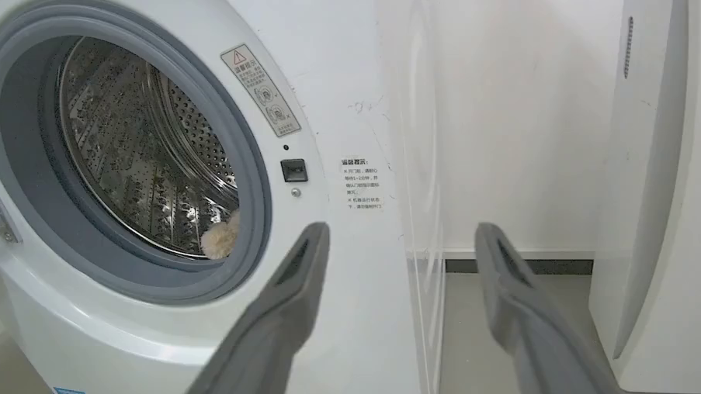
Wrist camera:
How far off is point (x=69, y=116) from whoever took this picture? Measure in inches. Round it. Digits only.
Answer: 21
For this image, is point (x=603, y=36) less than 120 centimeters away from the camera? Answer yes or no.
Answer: Yes
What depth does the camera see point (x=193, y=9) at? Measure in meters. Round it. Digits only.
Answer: 0.33
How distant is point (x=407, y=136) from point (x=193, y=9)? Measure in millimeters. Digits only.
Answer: 210
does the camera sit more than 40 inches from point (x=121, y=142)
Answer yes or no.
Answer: No
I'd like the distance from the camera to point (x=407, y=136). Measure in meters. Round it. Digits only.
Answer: 0.38
